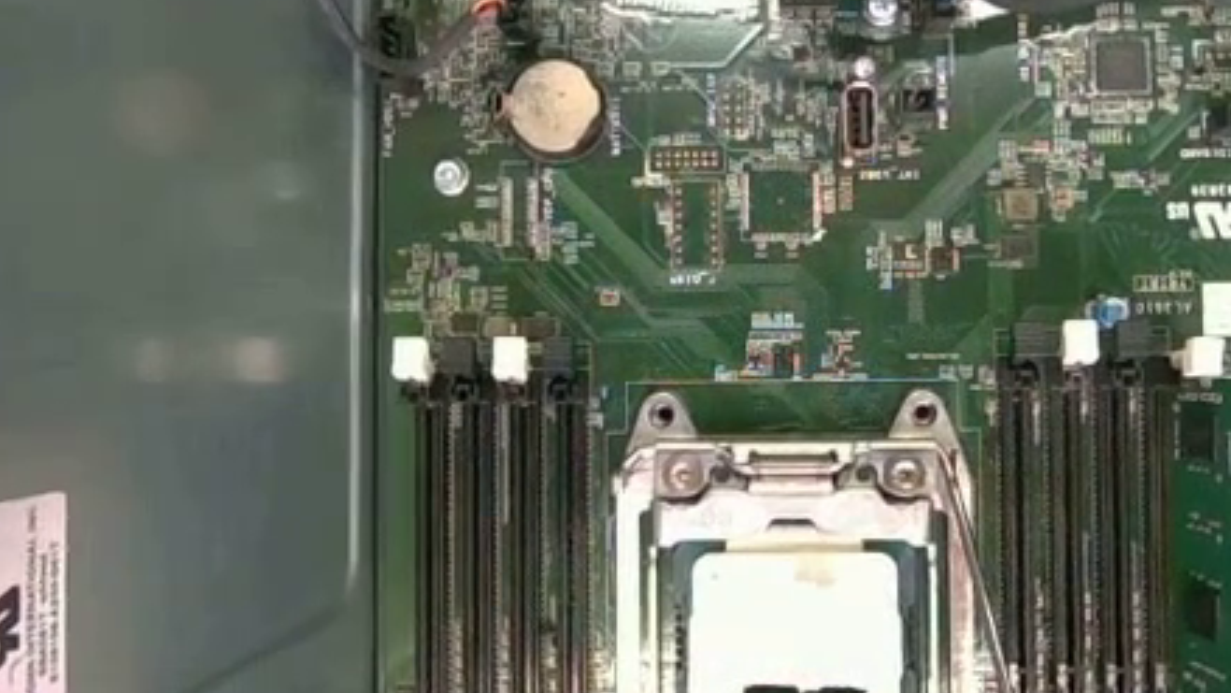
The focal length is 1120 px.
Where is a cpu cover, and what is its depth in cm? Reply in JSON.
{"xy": [651, 613], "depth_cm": 23.1}
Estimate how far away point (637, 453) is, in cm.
23.6
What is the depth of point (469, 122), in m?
0.244
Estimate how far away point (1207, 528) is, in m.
0.215
